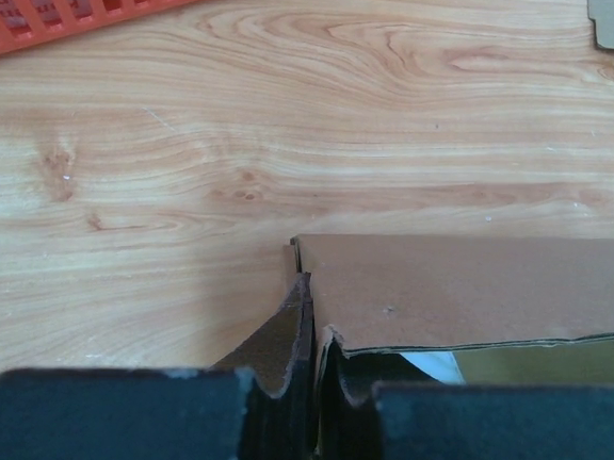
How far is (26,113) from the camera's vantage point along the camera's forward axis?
22.7cm

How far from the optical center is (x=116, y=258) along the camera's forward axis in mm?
221

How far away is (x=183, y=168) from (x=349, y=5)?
0.15 meters

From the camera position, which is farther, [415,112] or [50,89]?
[415,112]

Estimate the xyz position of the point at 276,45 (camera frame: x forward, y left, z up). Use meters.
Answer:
(0.270, 0.018, 0.108)

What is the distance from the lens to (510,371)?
0.23m

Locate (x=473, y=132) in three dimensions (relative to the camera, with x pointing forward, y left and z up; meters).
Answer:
(0.289, -0.106, 0.062)

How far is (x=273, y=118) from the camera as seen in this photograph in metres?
0.26

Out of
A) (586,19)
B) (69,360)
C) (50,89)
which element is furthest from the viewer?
(586,19)

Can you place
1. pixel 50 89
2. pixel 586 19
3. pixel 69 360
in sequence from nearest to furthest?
pixel 69 360 < pixel 50 89 < pixel 586 19

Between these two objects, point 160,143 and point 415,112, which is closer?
point 160,143

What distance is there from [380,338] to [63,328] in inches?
6.87

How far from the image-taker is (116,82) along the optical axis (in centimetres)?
24.2

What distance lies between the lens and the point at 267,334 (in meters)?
0.10

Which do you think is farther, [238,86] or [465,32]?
[465,32]

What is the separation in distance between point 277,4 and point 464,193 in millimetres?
160

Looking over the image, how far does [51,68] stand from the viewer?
0.773 ft

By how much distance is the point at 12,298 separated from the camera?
206 mm

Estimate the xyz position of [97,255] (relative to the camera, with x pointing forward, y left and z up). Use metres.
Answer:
(0.219, 0.099, -0.012)

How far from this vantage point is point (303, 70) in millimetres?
270

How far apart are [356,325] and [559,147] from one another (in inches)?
10.73

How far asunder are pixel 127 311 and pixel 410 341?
16.9 cm

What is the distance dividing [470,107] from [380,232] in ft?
0.36
